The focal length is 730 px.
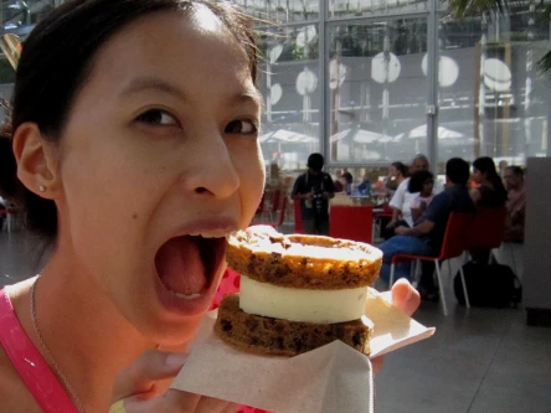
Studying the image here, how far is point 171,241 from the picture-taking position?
46.7 inches

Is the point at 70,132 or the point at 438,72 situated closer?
the point at 70,132

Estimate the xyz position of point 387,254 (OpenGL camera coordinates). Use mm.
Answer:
(1166, -510, -7765)

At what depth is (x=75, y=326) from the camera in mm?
1318

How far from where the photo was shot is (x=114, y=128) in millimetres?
1099

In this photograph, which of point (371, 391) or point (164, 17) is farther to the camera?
point (164, 17)

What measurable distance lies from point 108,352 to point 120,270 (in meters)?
0.29

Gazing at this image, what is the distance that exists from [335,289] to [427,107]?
45.8 feet

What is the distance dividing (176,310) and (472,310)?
23.3 ft

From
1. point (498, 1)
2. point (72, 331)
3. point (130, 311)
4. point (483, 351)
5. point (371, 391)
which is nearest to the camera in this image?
point (371, 391)

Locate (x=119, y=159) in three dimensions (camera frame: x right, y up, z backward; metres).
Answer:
(-0.23, 0.07, -1.07)

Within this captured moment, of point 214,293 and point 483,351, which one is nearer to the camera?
point 214,293

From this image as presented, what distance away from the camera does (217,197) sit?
42.9 inches

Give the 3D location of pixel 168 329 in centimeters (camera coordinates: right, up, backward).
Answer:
(-17, -20, -115)

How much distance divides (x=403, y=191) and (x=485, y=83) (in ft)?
18.0

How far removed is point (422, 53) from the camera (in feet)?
48.5

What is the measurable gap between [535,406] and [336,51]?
1169cm

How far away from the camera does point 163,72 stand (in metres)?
1.12

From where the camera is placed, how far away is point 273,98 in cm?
1601

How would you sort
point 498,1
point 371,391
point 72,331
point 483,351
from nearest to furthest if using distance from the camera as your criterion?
point 371,391 < point 72,331 < point 483,351 < point 498,1

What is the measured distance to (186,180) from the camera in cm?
107

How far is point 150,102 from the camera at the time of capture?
109 cm

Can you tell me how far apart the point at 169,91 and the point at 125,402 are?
459 millimetres
